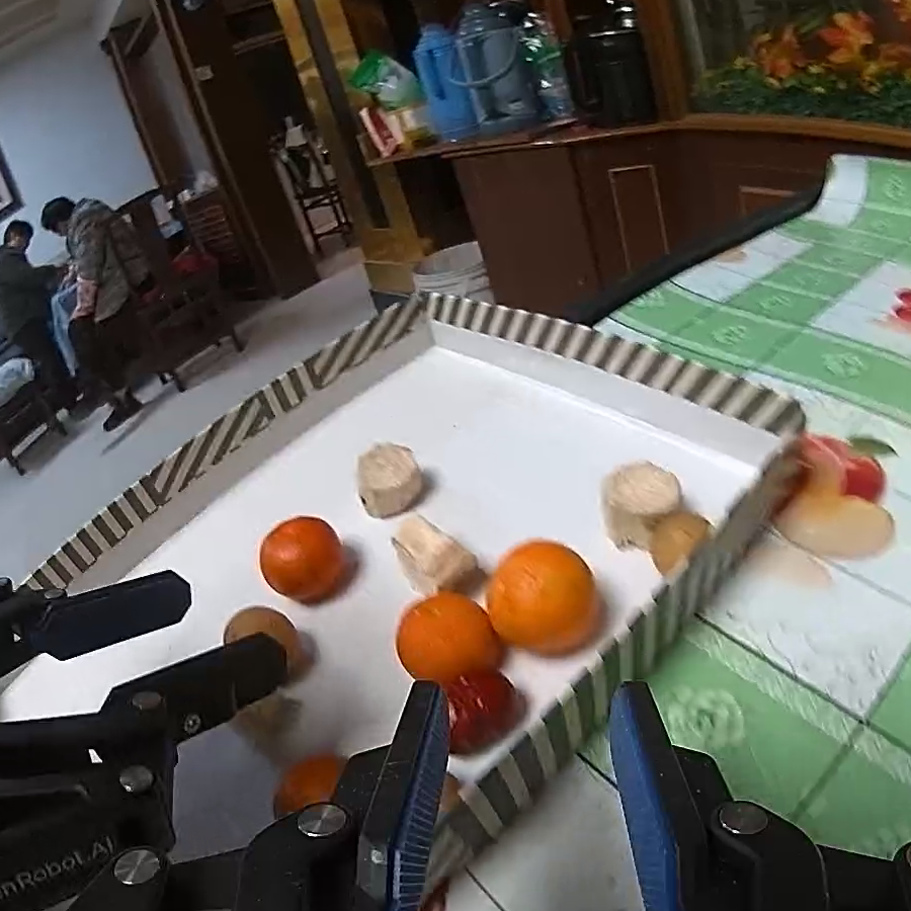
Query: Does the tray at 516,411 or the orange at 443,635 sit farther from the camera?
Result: The tray lies farther out.
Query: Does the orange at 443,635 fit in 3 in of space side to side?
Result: Yes
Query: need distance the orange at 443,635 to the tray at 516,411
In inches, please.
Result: Straight line: 5.6 in.
